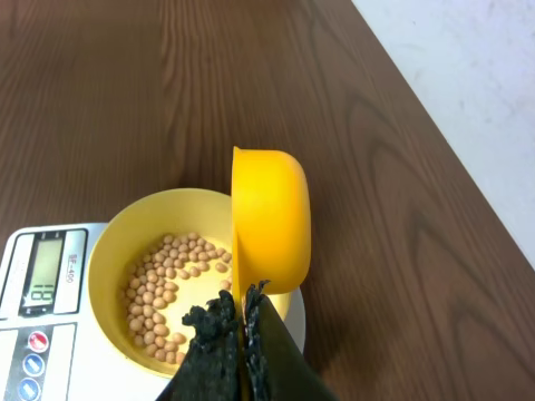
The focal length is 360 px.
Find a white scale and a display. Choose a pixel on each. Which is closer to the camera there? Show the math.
White scale: pixel (48, 360), depth ≈ 23.1 cm
Display: pixel (40, 290), depth ≈ 25.7 cm
Comparison: 23.1 < 25.7
Closer: white scale
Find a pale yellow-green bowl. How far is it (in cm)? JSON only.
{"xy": [174, 212], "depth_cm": 25.6}
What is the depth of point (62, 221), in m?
0.312
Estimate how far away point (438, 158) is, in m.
0.438
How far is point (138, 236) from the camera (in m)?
0.249
